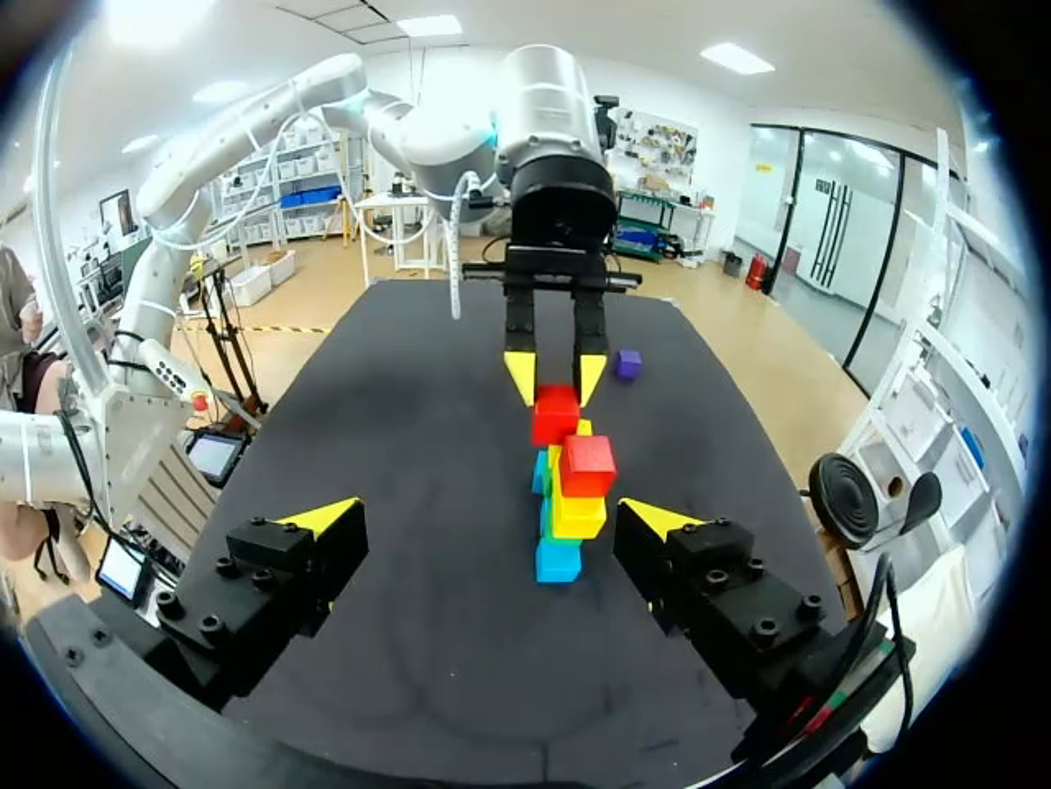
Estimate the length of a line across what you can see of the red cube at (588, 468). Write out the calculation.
True size ~ 3.9 cm
Edges: (588, 436), (588, 497)
Size in the image = 497 - 436 = 61 px
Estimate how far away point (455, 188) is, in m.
0.323
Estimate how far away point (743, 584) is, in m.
0.050
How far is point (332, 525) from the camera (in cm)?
8.0
